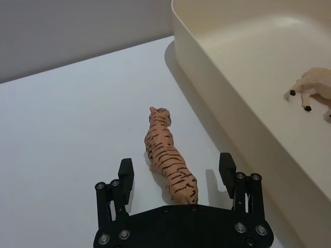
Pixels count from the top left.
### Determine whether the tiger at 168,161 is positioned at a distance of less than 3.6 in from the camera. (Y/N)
N.

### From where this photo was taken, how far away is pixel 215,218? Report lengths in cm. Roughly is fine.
12 cm.

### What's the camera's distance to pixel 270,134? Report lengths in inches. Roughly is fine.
6 in.

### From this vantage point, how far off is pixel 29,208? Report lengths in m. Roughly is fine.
0.19 m.

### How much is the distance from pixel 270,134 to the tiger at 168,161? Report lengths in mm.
83 mm.

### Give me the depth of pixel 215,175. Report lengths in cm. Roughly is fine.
22 cm.

